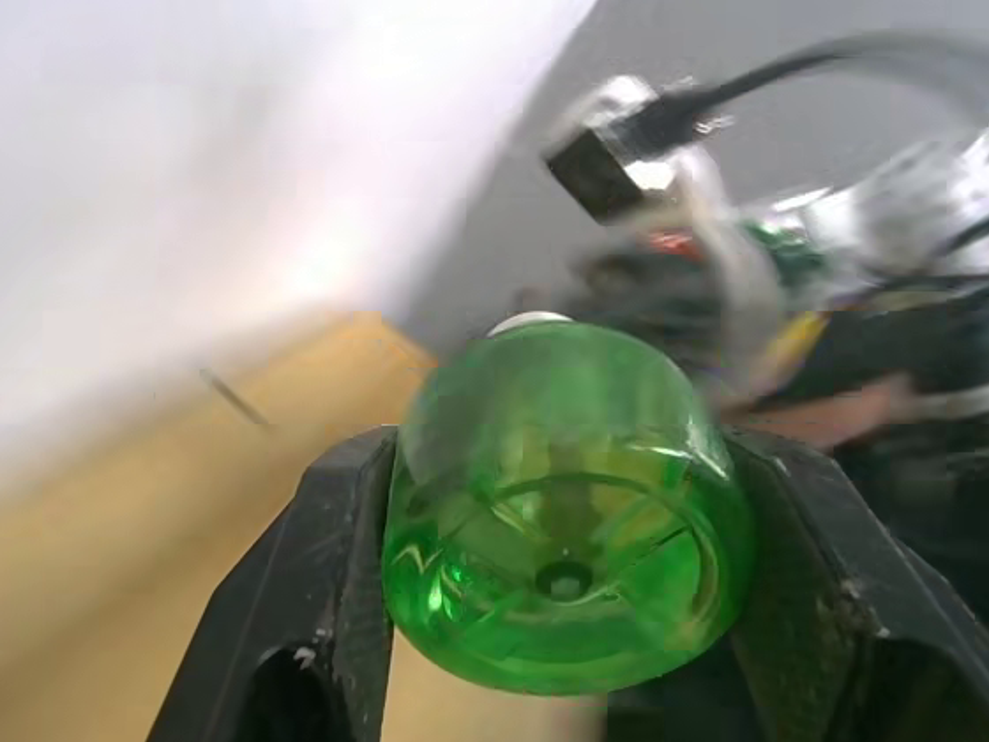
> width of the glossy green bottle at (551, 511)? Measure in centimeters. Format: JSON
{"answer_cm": 3.9}
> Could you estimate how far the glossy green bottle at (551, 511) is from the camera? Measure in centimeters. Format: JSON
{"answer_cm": 7.2}
